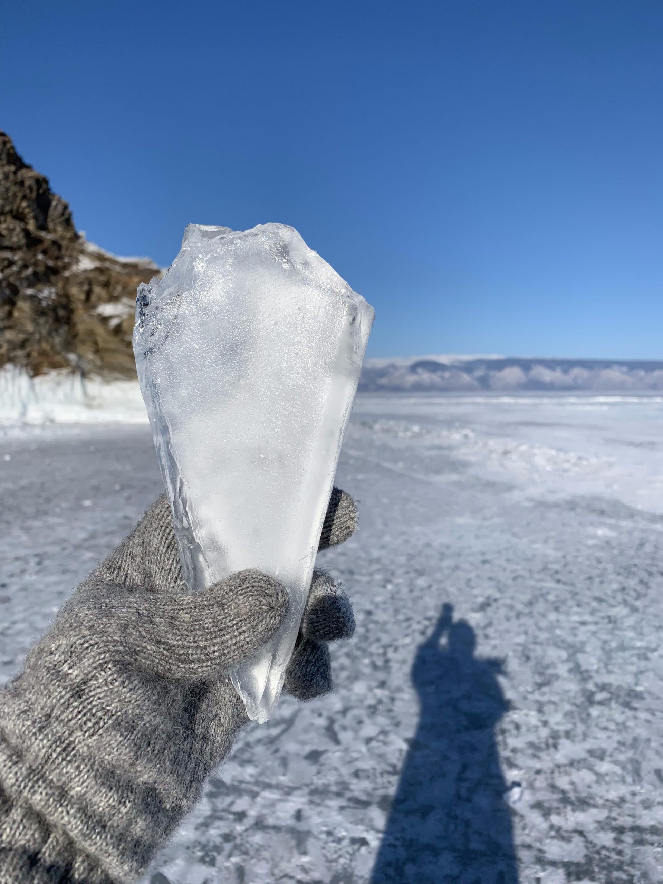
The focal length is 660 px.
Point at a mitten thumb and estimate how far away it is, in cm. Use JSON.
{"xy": [188, 625], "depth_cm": 22.3}
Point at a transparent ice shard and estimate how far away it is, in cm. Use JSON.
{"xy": [250, 411], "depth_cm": 26.1}
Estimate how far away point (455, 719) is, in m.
0.368
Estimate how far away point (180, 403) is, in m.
0.261
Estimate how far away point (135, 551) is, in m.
0.285
